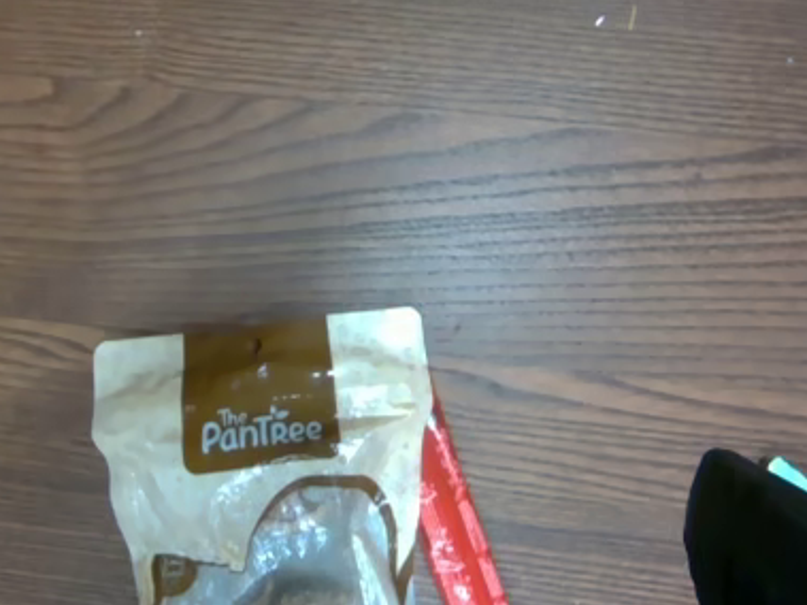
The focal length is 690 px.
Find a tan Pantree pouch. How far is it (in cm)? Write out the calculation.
Pixel: (258, 422)
Edges: (109, 467), (418, 467)
Apparent size = 418 − 109 = 309 px
Physical size ≈ 14.2 cm
Distance from the camera = focal length × physical size ÷ apparent size = 690 × 14.2 ÷ 309 = 31.7 cm
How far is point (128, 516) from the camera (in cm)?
31.9
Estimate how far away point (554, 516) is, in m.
0.325
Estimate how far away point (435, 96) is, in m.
0.346
